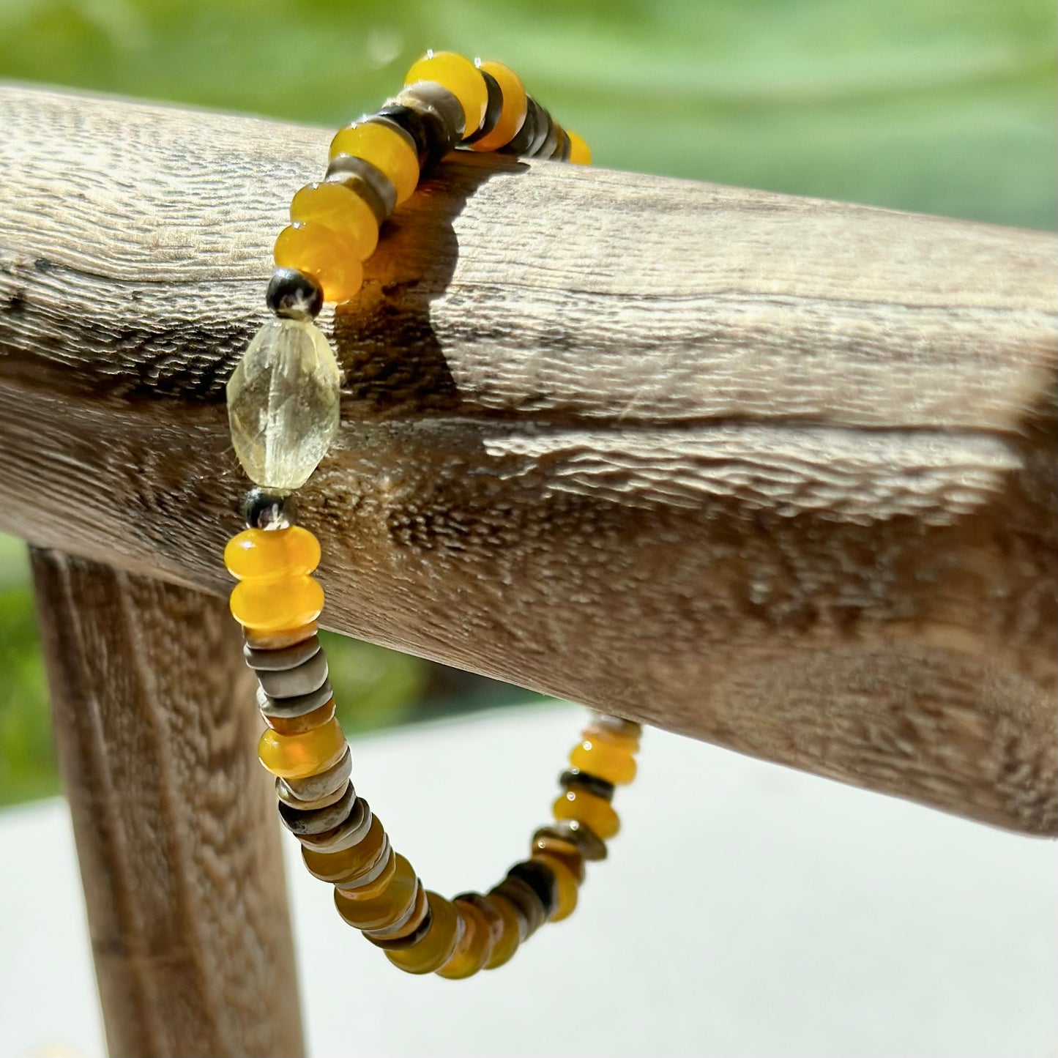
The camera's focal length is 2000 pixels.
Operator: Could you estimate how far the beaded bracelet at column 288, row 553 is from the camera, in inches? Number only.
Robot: 6.2
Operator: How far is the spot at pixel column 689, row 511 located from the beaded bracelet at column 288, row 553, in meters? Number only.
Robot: 0.034
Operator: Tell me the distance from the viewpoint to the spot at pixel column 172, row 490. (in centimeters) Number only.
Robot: 16.6
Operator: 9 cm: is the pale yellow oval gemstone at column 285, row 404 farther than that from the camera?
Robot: Yes
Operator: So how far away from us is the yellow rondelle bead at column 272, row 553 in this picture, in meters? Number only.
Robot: 0.157
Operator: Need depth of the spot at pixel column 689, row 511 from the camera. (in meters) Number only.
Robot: 0.142
